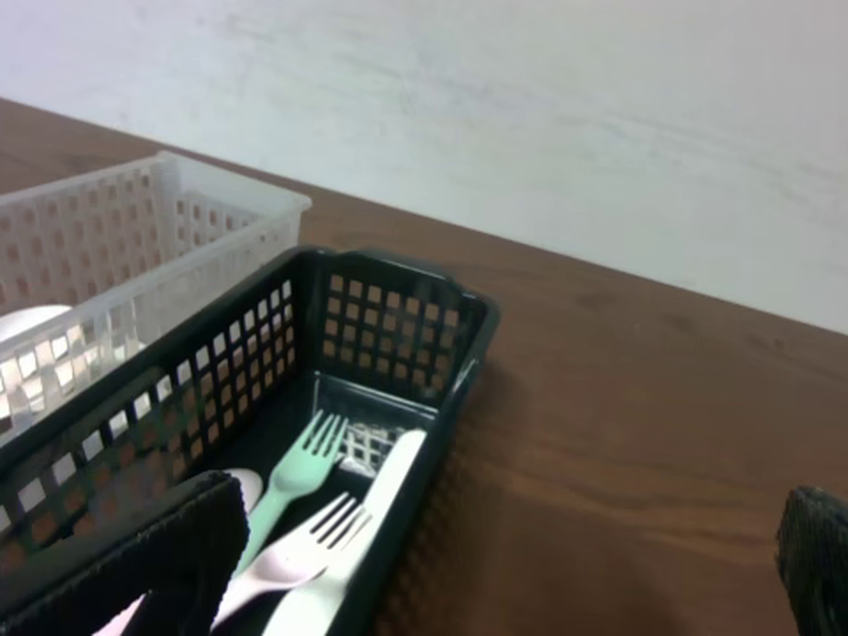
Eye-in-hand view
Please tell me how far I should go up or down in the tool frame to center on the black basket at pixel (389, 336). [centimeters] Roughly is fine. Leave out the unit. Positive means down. 9
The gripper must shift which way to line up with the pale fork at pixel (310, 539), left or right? left
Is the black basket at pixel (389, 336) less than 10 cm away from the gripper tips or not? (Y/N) N
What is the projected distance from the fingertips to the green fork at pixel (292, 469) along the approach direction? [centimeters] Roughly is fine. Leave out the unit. 16
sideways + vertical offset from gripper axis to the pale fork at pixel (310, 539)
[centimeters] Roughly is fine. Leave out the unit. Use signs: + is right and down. [-9, 13]
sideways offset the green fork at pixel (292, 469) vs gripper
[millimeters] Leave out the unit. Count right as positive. -110
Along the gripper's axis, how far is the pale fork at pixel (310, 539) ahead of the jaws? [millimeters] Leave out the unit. 122
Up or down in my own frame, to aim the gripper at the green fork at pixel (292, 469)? down
